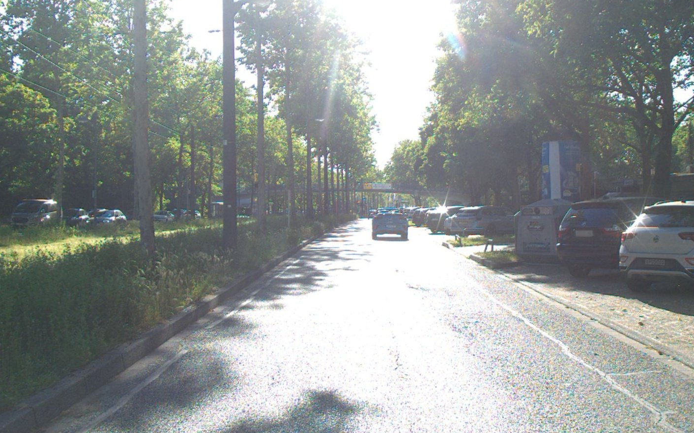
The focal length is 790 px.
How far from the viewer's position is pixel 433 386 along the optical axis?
274 inches

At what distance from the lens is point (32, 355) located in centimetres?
682

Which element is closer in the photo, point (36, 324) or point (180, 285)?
point (36, 324)

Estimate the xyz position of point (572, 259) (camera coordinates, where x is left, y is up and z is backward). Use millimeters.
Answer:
(-4723, -857, -16457)

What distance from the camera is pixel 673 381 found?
720 centimetres

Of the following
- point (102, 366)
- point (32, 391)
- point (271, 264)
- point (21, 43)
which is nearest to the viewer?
point (32, 391)

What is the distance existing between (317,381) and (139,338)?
2235mm

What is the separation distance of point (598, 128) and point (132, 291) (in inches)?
2046

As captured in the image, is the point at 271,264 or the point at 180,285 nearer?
the point at 180,285

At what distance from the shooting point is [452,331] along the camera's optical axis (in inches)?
391

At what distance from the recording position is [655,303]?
12465 millimetres

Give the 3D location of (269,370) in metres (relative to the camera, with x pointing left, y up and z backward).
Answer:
(0.74, -1.41, -7.67)

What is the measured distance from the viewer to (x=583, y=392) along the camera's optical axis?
6.74 meters

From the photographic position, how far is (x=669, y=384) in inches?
279

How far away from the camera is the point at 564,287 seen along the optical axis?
50.7 feet

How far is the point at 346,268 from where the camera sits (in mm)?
19950

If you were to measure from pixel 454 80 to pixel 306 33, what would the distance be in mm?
9004

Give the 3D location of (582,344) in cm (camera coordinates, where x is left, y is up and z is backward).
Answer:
(-273, -142, -912)

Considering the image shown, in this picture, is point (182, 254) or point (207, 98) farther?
point (207, 98)

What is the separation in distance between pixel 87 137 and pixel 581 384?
2468 inches

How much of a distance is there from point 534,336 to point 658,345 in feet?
4.74

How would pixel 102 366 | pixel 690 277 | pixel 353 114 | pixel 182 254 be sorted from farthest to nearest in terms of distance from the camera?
pixel 353 114 > pixel 182 254 > pixel 690 277 > pixel 102 366

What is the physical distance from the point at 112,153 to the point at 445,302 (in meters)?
66.6
